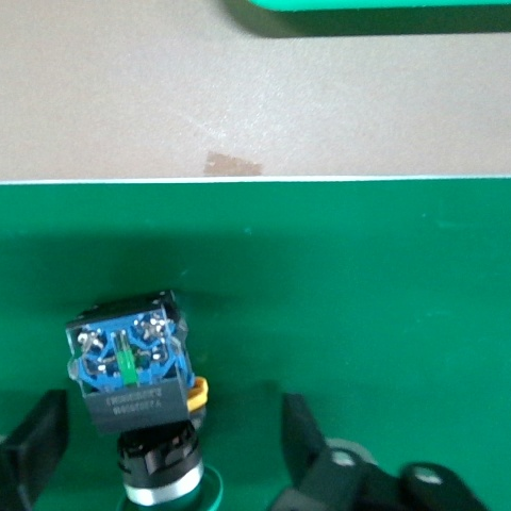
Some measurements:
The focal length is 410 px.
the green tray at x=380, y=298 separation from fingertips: 0.089 meters
